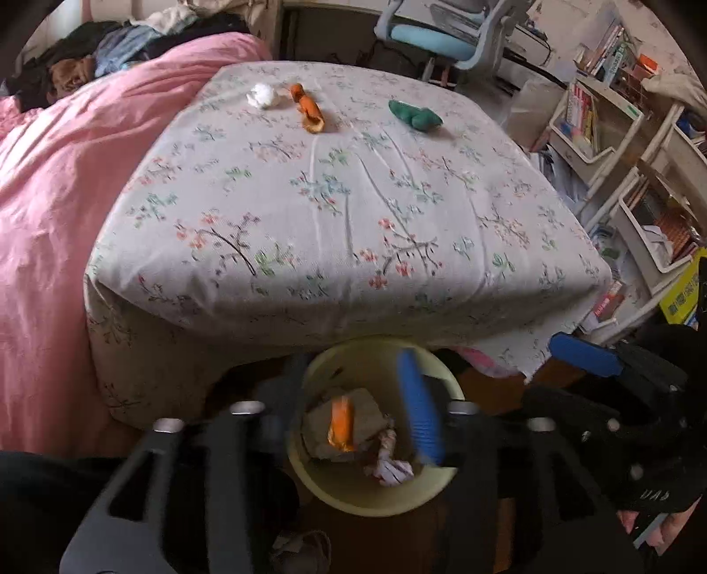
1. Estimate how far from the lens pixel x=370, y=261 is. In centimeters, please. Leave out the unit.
15.8
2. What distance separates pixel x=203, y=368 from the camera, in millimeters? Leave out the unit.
280
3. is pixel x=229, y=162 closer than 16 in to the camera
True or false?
True.
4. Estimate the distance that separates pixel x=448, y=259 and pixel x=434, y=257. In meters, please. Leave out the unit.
0.010
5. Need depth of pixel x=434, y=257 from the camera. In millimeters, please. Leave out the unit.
169
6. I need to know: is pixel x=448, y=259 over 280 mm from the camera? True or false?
False.
